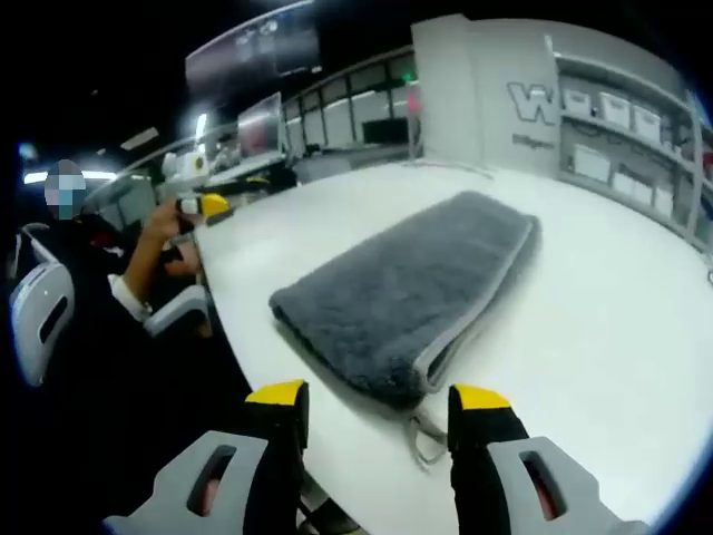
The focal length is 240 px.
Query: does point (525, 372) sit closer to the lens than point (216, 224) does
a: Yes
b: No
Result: a: Yes
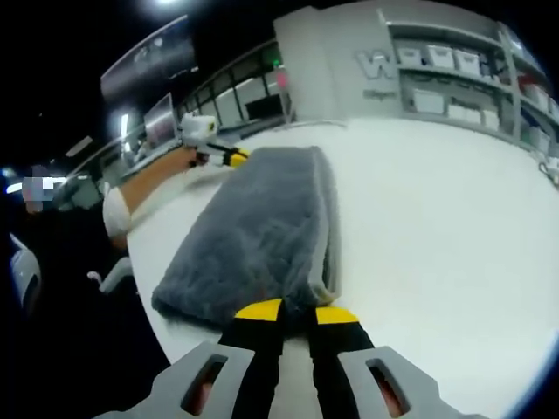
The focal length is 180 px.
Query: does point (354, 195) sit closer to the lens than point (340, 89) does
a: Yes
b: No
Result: a: Yes
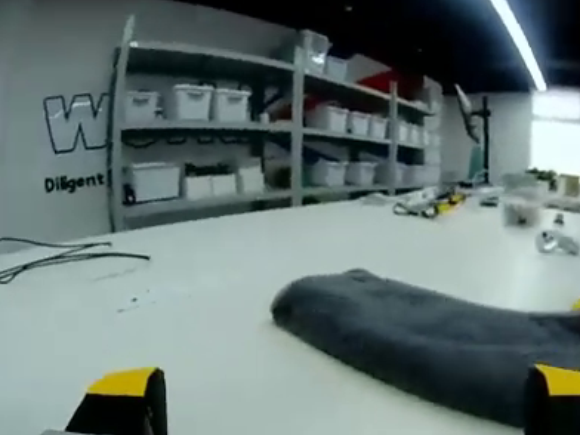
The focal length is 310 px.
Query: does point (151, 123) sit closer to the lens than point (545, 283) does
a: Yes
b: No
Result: b: No
